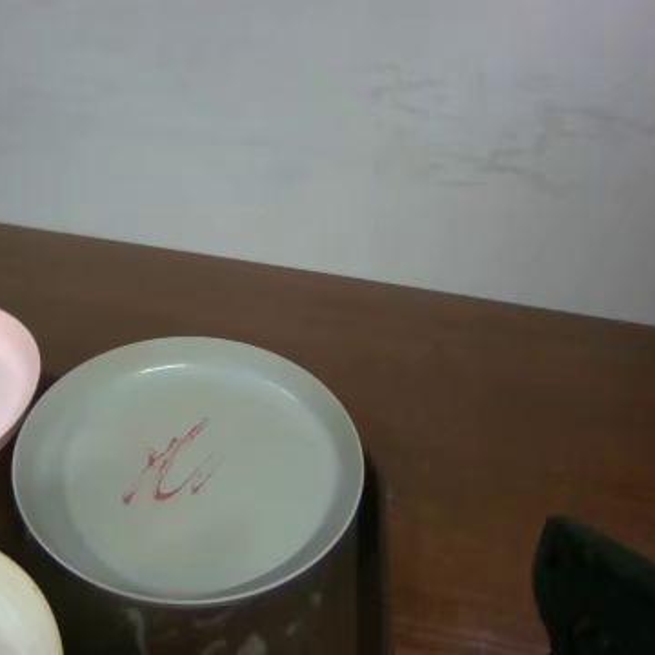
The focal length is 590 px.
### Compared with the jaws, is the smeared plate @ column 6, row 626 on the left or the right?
left

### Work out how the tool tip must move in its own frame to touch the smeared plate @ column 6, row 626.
10.1 cm to the left; 14.3 cm down; 9.6 cm forward

